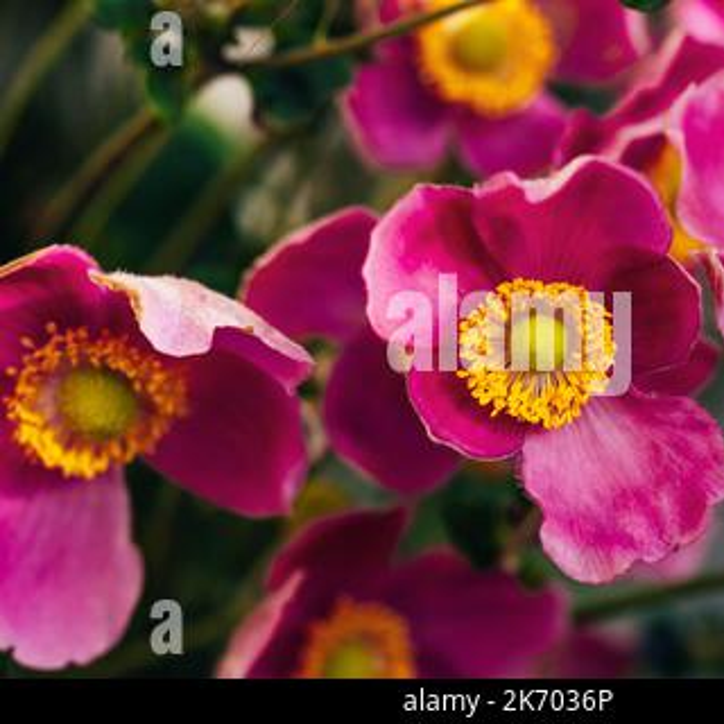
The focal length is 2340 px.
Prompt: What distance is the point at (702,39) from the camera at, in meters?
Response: 0.328 meters.

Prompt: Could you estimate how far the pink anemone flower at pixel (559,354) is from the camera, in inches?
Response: 12.0 inches.

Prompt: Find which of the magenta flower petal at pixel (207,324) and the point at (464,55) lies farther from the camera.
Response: The point at (464,55).

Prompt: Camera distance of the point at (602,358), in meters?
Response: 0.303 meters.

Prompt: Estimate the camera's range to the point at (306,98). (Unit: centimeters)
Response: 32.0 centimeters.

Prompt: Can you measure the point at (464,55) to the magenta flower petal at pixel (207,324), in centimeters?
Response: 9.6 centimeters.

